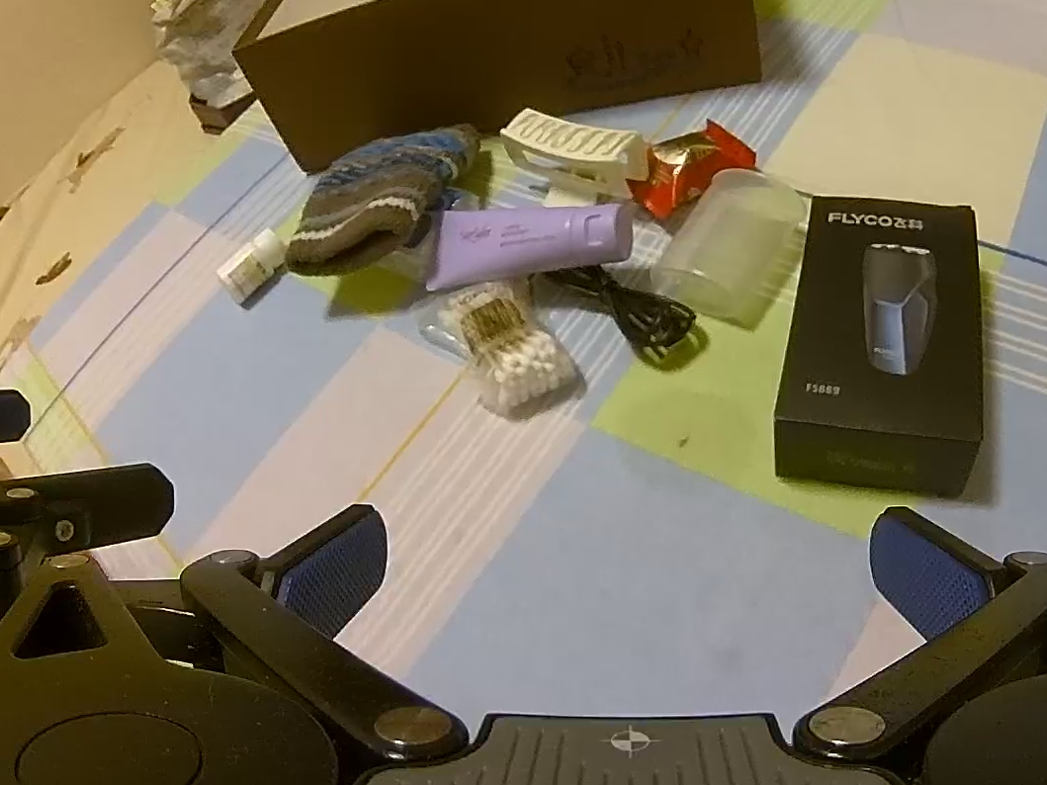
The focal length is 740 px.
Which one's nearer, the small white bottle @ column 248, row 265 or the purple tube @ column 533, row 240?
Closer: the purple tube

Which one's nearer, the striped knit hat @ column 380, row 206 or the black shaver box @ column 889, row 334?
Closer: the black shaver box

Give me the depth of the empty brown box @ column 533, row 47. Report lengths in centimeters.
44.0 cm.

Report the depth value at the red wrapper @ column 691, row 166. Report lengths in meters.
Approximately 0.400 m.

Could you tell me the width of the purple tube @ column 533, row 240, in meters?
Something like 0.033 m.

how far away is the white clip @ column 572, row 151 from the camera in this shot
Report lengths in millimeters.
398 mm from the camera.

